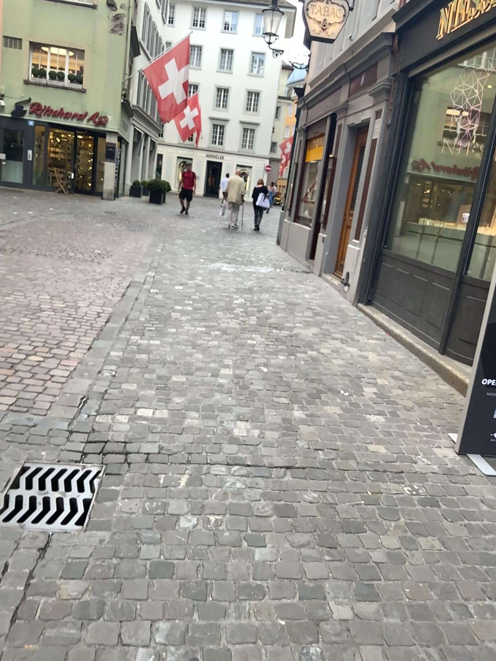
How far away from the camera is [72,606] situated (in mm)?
1756

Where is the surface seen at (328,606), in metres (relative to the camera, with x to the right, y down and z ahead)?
(0.28, 0.96, 1.88)

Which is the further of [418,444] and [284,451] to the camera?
[418,444]

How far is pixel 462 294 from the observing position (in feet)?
15.0

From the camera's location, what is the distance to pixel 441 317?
485 cm

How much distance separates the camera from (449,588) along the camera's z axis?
2027 millimetres

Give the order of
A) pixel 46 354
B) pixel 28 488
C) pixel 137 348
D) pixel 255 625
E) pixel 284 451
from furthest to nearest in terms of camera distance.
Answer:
pixel 137 348 > pixel 46 354 > pixel 284 451 > pixel 28 488 > pixel 255 625

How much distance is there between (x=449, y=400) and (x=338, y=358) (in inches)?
38.7

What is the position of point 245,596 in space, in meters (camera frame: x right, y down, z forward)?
(-0.01, 0.93, 1.88)

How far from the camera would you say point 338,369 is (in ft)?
14.4

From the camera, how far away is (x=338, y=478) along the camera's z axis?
8.97 feet

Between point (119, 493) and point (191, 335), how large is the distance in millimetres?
2380

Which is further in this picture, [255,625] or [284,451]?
[284,451]

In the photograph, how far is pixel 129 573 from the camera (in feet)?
6.34

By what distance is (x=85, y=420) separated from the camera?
3.07m

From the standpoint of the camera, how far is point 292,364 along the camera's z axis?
4.36 metres

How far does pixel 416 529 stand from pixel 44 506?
5.15 feet

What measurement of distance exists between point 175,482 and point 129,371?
1406mm

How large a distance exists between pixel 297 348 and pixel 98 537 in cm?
291

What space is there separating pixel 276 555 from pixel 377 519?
0.55m

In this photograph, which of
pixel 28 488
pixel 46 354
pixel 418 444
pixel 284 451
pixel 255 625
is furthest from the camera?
pixel 46 354

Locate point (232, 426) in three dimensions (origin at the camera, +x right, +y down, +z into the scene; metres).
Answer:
(-0.08, 0.59, 3.18)
